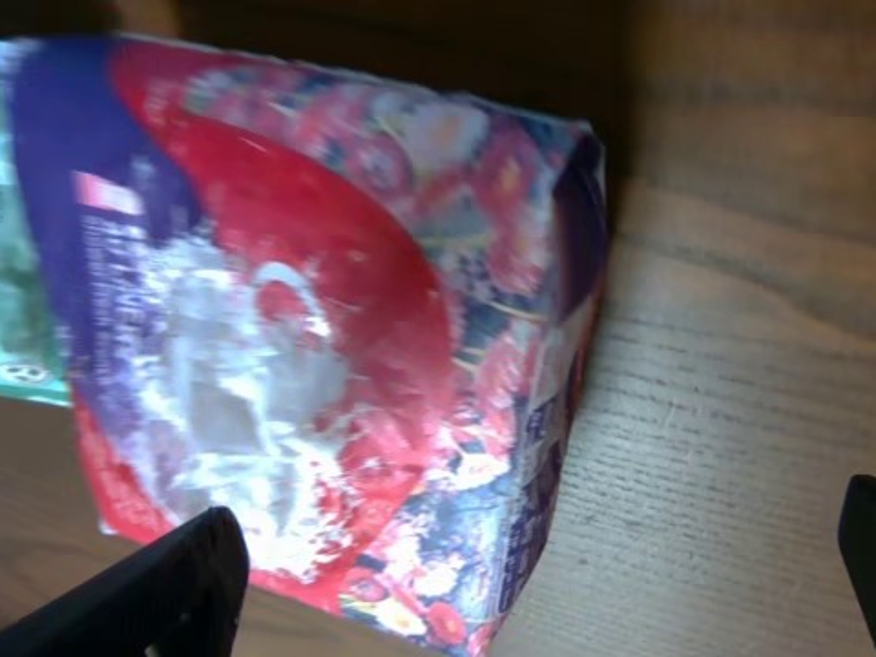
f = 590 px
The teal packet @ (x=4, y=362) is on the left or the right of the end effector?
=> left
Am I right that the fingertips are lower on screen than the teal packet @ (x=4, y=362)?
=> Yes.
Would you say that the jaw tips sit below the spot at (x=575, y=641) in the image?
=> No.
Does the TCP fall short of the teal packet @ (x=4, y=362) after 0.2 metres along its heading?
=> No.
